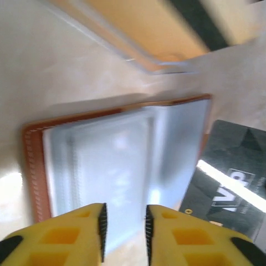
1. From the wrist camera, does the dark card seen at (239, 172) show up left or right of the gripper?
Right.
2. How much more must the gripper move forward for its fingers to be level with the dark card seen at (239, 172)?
Estimated 4.0 centimeters.
